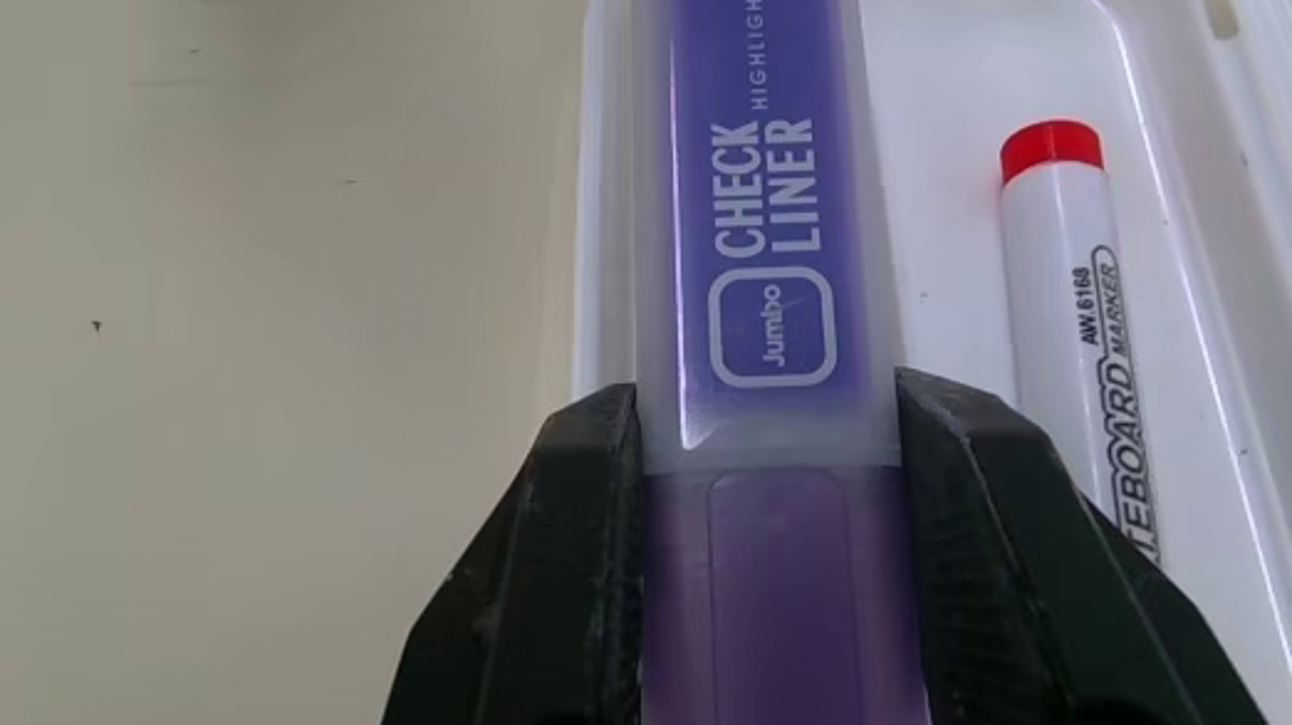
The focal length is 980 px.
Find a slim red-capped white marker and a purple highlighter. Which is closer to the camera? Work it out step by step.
Slim red-capped white marker: pixel (1060, 228), depth ≈ 14.2 cm
Purple highlighter: pixel (785, 694), depth ≈ 8.3 cm
Comparison: 8.3 < 14.2
Closer to the camera: purple highlighter
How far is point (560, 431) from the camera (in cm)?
8.4
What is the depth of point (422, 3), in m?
0.167
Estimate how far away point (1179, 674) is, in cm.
6.0
